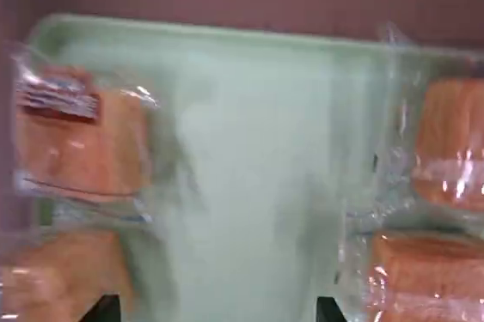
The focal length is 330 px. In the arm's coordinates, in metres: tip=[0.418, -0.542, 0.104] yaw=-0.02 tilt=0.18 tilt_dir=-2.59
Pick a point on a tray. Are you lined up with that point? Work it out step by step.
Tray: pixel (245, 197)
Going straight down, the gripper lands at: (250, 229)
Offset right in the picture ≈ -0.003 m
Offset up in the picture ≈ 0.024 m
Picture right, in the arm's axes = (cos(yaw), sin(yaw)) = (cos(-0.02), sin(-0.02)) = (1.000, -0.020)
Picture up, in the arm's axes = (-sin(yaw), cos(yaw)) = (0.020, 1.000)
Move = offset right × picture right + offset up × picture up = -0.003 × (1.000, -0.020) + 0.024 × (0.020, 1.000) = (-0.003, 0.024) m
Target = tip + move = (0.418, -0.542) + (-0.003, 0.024) = (0.415, -0.518) m
Distance to move = √((-0.003)² + 0.024²) = 0.024 m
Lined up (within 0.02 m)? 0.024 ≥ 0.02, so no
